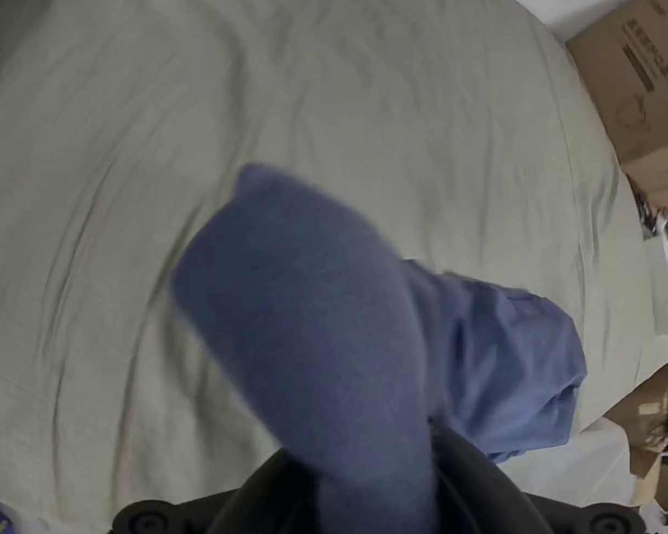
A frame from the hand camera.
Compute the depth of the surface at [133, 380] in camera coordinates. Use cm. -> 17.4 cm
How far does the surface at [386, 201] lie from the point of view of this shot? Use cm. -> 26.5 cm
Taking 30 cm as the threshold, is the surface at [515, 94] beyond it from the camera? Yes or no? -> Yes
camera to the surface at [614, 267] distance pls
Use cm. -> 42.9 cm
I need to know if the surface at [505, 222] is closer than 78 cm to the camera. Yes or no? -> Yes
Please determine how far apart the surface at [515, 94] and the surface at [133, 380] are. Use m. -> 0.615 m
